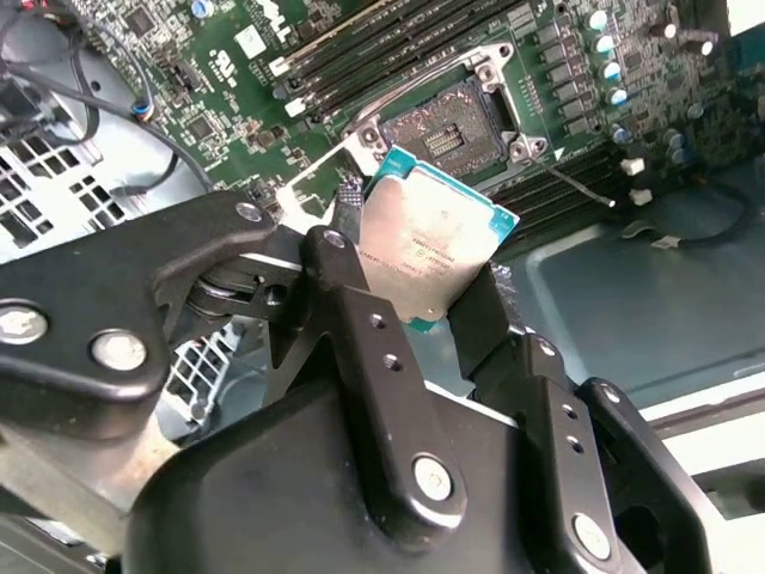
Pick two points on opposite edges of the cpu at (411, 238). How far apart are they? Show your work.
True span: about 4.1 cm
Edges: (363, 210), (475, 277)
Span in pixels = sqrt((475 - 363)^2 + (277 - 210)^2) = 131 px
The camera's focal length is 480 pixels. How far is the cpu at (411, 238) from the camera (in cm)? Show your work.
Depth = focal length * true span / span in pixels = 480 * 4.1 / 131 = 15.0 cm
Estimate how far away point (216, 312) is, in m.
0.10
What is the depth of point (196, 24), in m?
0.24
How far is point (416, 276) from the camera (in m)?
0.15
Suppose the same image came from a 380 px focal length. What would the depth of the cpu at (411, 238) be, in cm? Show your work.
Depth = focal length * true span / span in pixels = 380 * 4.1 / 131 = 11.9 cm
